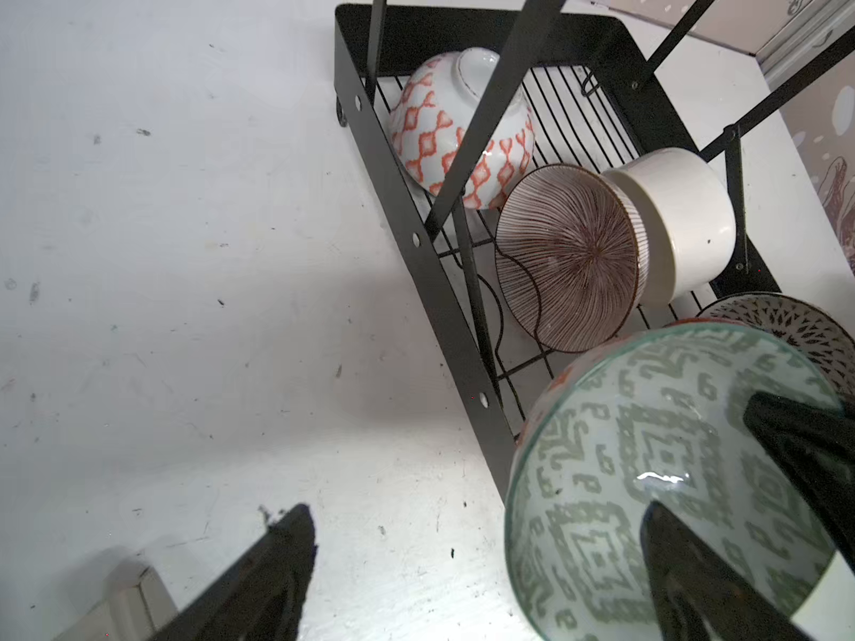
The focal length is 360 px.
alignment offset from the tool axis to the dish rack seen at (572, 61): Right by 10.3cm, up by 13.7cm
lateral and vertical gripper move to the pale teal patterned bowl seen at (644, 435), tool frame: Right by 7.5cm, down by 2.8cm
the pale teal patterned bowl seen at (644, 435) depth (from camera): 15.8cm
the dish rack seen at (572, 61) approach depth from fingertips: 37.3cm
